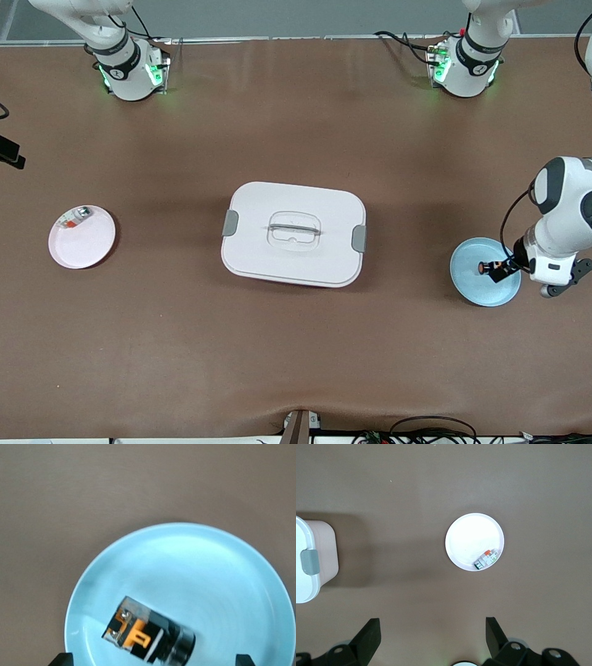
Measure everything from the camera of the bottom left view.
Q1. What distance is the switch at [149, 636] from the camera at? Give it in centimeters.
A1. ~20.2 cm

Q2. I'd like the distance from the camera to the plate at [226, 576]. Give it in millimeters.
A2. ~222 mm

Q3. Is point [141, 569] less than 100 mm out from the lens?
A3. No

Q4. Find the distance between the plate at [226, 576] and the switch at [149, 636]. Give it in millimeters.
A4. ~80 mm

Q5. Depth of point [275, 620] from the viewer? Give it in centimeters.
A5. ~21.7 cm

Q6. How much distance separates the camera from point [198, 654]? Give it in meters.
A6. ~0.231 m

